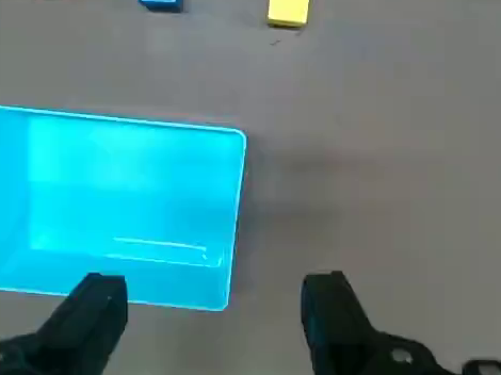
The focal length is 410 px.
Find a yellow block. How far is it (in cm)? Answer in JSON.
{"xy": [288, 0], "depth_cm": 51.3}
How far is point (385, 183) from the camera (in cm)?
60.8
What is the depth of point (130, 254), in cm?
62.8
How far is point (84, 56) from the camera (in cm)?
57.3
